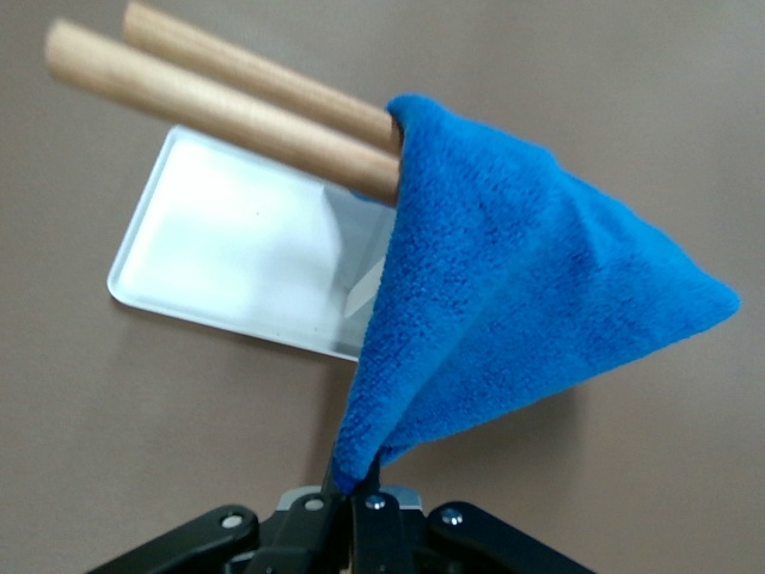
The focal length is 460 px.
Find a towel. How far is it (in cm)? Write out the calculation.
Location: (527, 284)
Endpoints: (403, 96), (541, 399)
Span in the image = sqrt((541 - 403)^2 + (399 - 96)^2) = 333 px
Real span: about 11.9 cm
Depth = focal length * real span / span in the image = 460 * 11.9 / 333 = 16.4 cm
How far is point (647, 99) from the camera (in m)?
0.413
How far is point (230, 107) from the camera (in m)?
0.128
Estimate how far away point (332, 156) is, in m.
0.137
